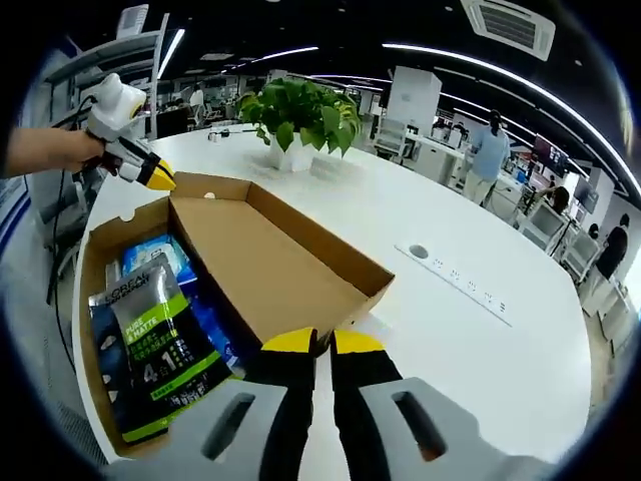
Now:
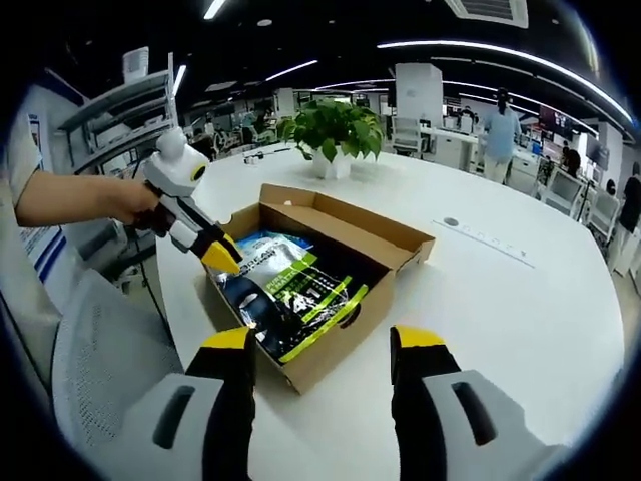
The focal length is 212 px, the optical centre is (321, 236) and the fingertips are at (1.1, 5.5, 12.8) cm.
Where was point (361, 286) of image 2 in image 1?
[224, 376]
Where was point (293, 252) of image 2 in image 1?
[163, 287]
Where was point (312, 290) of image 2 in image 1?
[168, 357]
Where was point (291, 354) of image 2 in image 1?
[135, 435]
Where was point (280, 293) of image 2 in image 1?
[135, 347]
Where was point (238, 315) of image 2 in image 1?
[97, 358]
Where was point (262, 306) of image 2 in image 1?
[117, 357]
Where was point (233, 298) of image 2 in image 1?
[98, 332]
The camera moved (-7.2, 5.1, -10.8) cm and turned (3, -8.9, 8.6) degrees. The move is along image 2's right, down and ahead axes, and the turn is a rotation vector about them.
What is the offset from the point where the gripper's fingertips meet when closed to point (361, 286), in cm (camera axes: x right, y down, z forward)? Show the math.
Match in image 1: (224, 376)
Lens distortion: too large to triangulate
Depth by eye ~ 22.0 cm
Right of the camera = (x - centre x) * depth / focal length = (361 - 321) * 22.0 / 212 = 4.2 cm
Down from the camera = (y - centre y) * depth / focal length = (286 - 236) * 22.0 / 212 = 5.2 cm
From the fingertips = (right, down, depth) - fingertips = (4.2, 5.2, 22.0) - (1.1, 5.5, 12.8) = (3.1, -0.3, 9.2) cm
Between the fingers? no
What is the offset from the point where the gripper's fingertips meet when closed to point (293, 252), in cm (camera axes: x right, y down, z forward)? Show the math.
Match in image 1: (163, 287)
Lens distortion: too large to triangulate
Depth by eye ~ 27.7 cm
Right of the camera = (x - centre x) * depth / focal length = (293 - 321) * 27.7 / 212 = -3.7 cm
Down from the camera = (y - centre y) * depth / focal length = (252 - 236) * 27.7 / 212 = 2.1 cm
From the fingertips = (right, down, depth) - fingertips = (-3.7, 2.1, 27.7) - (1.1, 5.5, 12.8) = (-4.8, -3.4, 14.9) cm
Between the fingers? no
